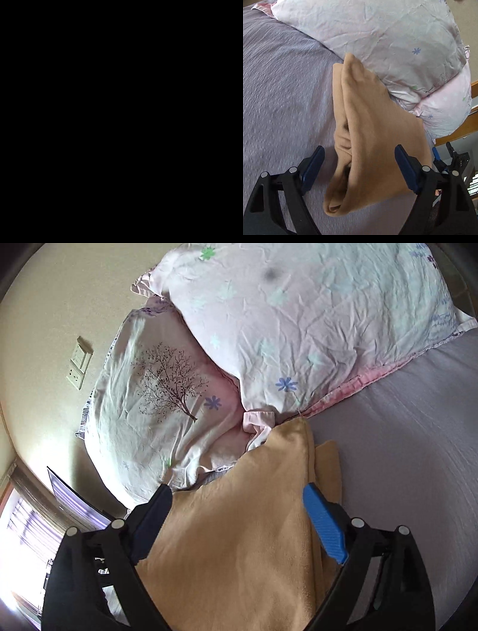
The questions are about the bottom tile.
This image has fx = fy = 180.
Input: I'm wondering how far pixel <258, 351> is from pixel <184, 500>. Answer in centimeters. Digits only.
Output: 27.4
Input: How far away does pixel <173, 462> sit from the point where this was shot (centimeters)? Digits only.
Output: 30.8
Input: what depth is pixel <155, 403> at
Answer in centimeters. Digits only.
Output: 26.7
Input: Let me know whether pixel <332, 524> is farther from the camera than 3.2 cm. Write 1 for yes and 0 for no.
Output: 1
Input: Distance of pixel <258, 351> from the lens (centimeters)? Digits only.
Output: 18.9
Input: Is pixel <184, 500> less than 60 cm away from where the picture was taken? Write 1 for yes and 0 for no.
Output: 1
